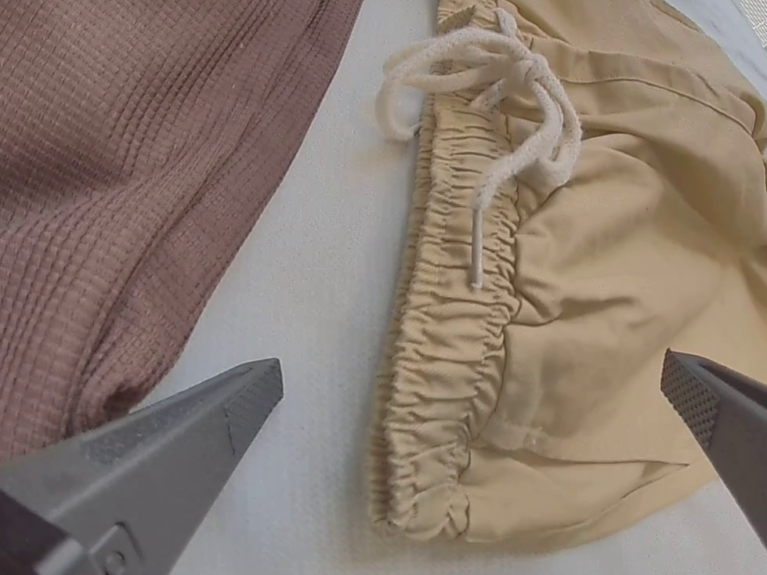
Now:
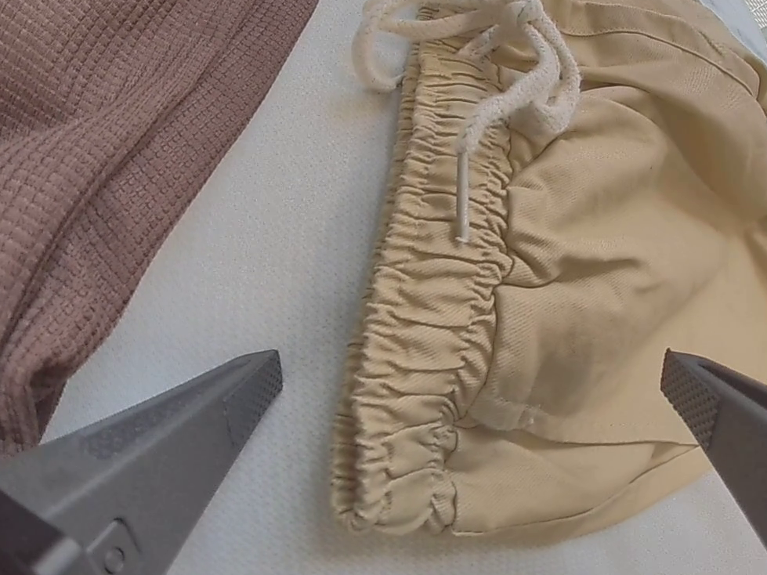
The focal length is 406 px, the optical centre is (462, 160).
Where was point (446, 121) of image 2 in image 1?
[461, 175]
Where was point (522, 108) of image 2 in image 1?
[529, 166]
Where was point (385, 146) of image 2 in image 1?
[405, 192]
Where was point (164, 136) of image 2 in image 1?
[214, 196]
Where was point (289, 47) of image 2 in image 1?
[318, 103]
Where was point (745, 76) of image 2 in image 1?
[740, 113]
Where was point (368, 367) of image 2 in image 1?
[398, 397]
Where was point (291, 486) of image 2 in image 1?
[325, 498]
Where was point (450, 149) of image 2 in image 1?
[466, 202]
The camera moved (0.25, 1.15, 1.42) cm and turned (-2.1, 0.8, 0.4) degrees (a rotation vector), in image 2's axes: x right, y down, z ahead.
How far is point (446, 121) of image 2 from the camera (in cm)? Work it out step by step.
In image 1: (461, 175)
Lens distortion: small
Without the rotation = (461, 175) rotated by (2.1, -0.8, -0.4) degrees = (455, 160)
Disparity in y = 160 - 121 = 39 px
Pixels from centre = 160 - 160 = 0 px
Depth = (focal length * move down - pixels from centre * move ahead) / disparity = (406 * 1.15 - 0 * 1.42) / 39 = (466.9 - 0) / 39 = 466.9 / 39 = 12.0 cm
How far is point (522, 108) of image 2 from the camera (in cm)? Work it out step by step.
In image 1: (529, 166)
Lens distortion: small
Without the rotation = (529, 166) rotated by (2.1, -0.8, -0.4) degrees = (523, 151)
Disparity in y = 151 - 108 = 43 px
Pixels from centre = 151 - 160 = -9 px
Depth = (focal length * move down - pixels from centre * move ahead) / disparity = (406 * 1.15 - (-9) * 1.42) / 43 = (466.9 - (-12.78)) / 43 = 479.68 / 43 = 11.2 cm
